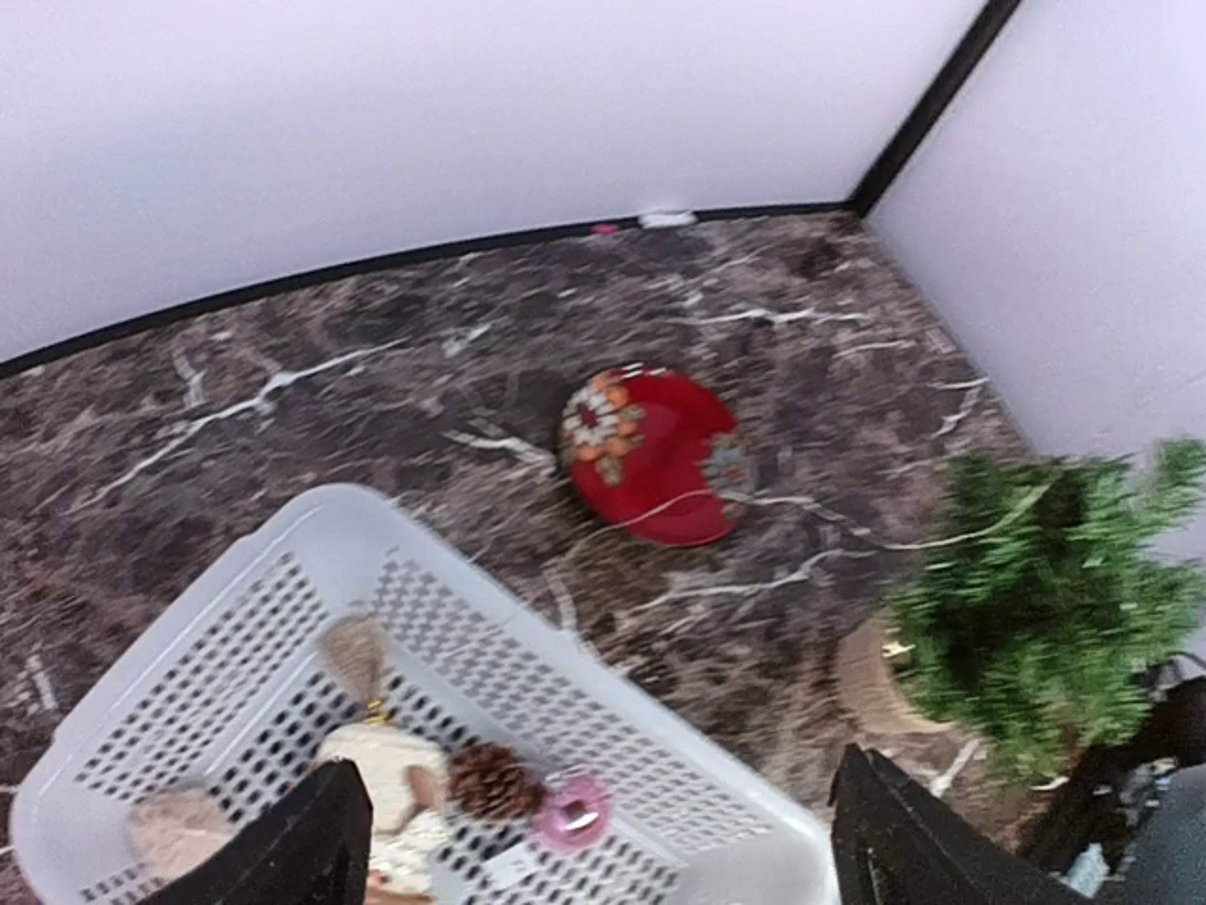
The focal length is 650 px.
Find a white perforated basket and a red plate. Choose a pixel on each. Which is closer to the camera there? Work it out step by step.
White perforated basket: pixel (223, 702), depth ≈ 29.3 cm
Red plate: pixel (651, 447), depth ≈ 49.5 cm
Depths: 29.3 < 49.5
Closer: white perforated basket
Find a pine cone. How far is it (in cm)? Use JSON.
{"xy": [492, 787], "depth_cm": 31.1}
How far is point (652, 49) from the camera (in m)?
0.48
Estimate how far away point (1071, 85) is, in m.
0.53
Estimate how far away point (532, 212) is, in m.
0.60
